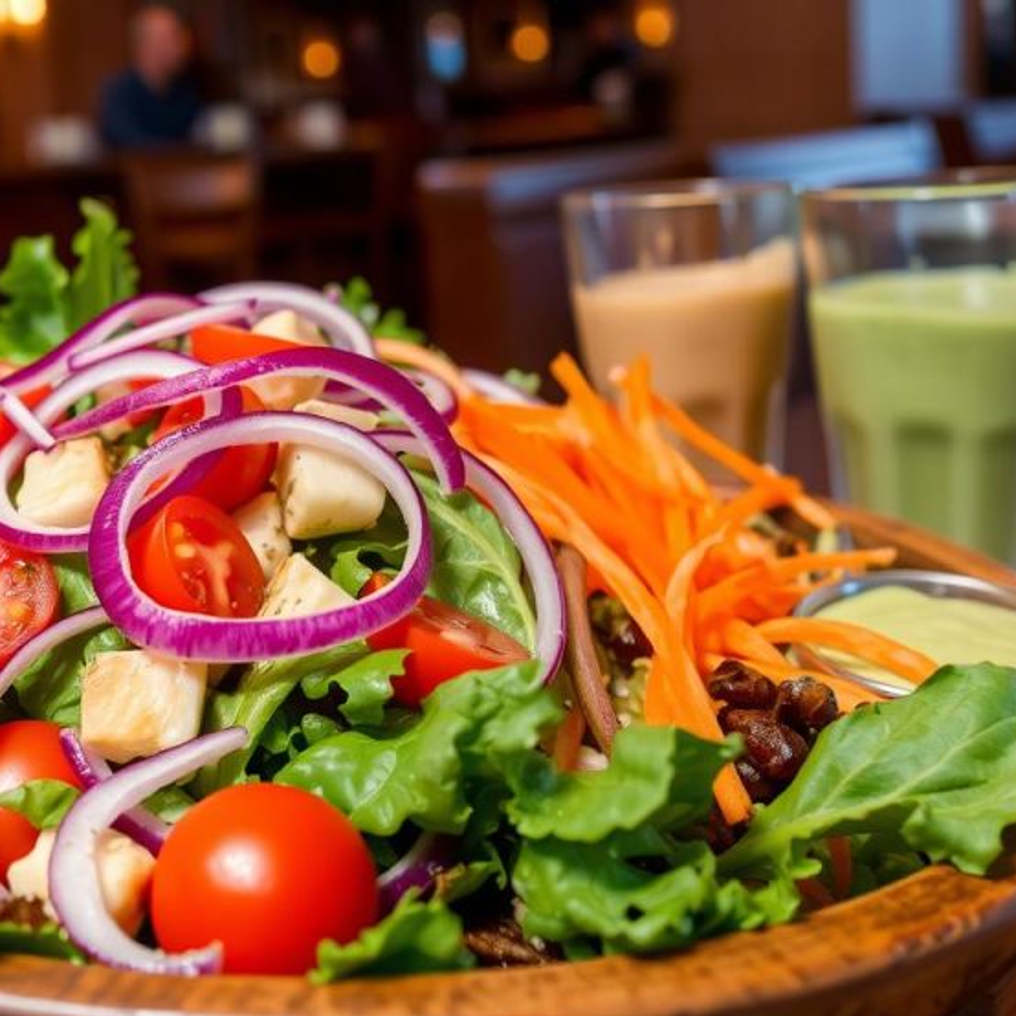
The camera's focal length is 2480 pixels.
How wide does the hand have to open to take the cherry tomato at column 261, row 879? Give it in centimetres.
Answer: 3.3
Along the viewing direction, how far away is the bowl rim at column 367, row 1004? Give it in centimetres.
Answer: 32.7
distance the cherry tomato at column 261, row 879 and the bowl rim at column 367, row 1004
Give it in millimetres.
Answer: 36
